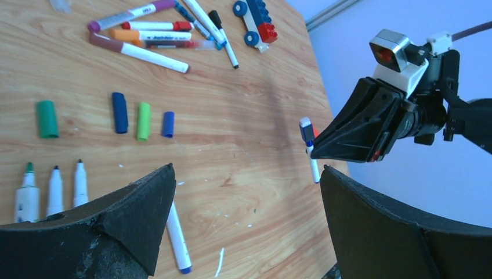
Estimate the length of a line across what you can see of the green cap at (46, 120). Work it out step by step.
True size ≈ 3.2 cm
Edges: (44, 100), (49, 138)
Apparent size = √((49 - 44)² + (138 - 100)²) = 38 px
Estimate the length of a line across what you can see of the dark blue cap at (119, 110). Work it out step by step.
True size ≈ 4.2 cm
Edges: (118, 92), (122, 133)
Apparent size = √((122 - 118)² + (133 - 92)²) = 41 px
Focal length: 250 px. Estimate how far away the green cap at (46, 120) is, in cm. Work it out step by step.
Depth = focal length × true size / apparent size = 250 × 3.2 / 38 = 21.1 cm
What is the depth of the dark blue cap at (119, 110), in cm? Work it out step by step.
Depth = focal length × true size / apparent size = 250 × 4.2 / 41 = 25.6 cm
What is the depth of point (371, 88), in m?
0.318
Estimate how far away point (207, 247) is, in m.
0.295
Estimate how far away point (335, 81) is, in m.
0.827
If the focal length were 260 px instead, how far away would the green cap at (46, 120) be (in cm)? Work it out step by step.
Depth = focal length × true size / apparent size = 260 × 3.2 / 38 = 21.9 cm
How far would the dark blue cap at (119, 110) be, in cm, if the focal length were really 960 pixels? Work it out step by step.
Depth = focal length × true size / apparent size = 960 × 4.2 / 41 = 98.3 cm
